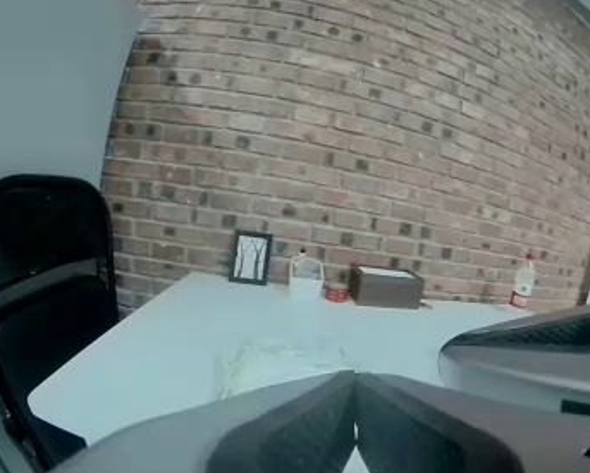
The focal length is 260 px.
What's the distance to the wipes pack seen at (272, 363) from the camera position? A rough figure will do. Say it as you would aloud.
Twenty-nine centimetres.
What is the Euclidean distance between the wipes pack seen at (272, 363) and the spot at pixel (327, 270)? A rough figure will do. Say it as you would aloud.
Fifty-four centimetres.
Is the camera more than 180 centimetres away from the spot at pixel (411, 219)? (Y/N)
N.
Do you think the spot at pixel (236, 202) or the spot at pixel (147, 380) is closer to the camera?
The spot at pixel (147, 380).
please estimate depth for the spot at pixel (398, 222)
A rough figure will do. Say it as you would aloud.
Seventy-nine centimetres.
